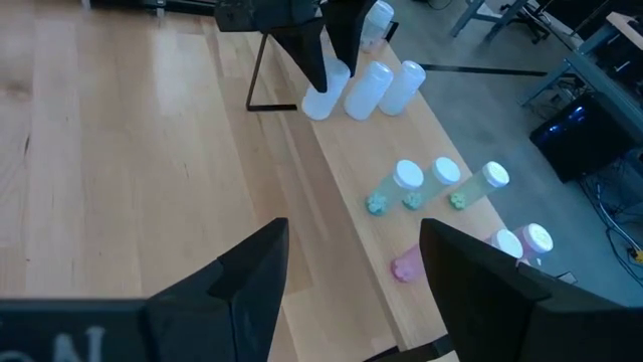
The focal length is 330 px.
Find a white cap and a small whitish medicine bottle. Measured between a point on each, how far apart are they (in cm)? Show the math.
White cap: at (445, 169), depth ≈ 29.6 cm
Small whitish medicine bottle: at (405, 179), depth ≈ 27.0 cm
Offset in the image plane ≈ 4.5 cm
Depth offset = 29.6 - 27.0 = 2.6 cm
Distance = √(offset in the image plane² + depth offset²) = √(4.5² + 2.6²) = 5.2 cm
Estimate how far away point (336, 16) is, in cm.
31.2
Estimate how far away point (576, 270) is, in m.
1.897
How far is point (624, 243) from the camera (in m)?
2.248
